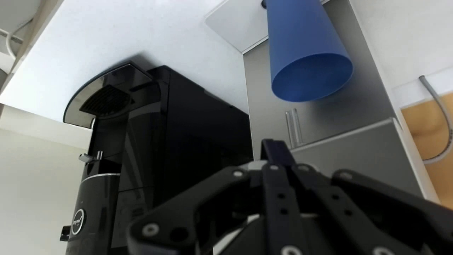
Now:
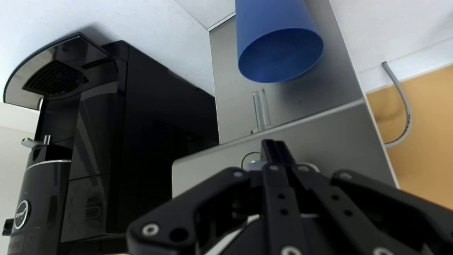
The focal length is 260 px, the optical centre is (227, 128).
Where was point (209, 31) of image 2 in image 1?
[243, 54]
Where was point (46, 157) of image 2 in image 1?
[99, 170]
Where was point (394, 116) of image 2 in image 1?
[435, 131]
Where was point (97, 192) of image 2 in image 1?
[141, 203]
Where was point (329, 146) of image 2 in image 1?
[359, 162]
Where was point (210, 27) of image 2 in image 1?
[244, 50]
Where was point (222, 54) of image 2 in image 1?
[255, 75]
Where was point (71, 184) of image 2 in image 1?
[120, 195]
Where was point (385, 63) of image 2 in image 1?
[422, 77]
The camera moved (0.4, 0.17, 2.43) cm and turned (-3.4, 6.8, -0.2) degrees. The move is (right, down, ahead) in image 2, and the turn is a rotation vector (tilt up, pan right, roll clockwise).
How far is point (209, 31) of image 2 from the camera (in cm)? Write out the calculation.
In image 1: (243, 54)
Lens distortion: small
With the camera's turn undone = (243, 54) rotated by (3.4, -6.8, 0.2) degrees = (212, 37)
Parallax in y = 37 - 31 = 6 px, too small to triangulate
Depth ≈ 41.6 cm
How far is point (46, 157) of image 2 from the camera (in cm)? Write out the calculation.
In image 1: (99, 170)
Lens distortion: small
With the camera's turn undone = (99, 170) rotated by (3.4, -6.8, 0.2) degrees = (59, 156)
Parallax in x = 59 - 46 = 13 px
Pixels from centre = 59 - 227 = -168 px
Depth = (focal length · move right - pixels from centre · move ahead) / parallax = (260 · 0.4 - (-168) · 2.43) / 13 = (104 - (-408.24)) / 13 = 512.24 / 13 = 39.4 cm
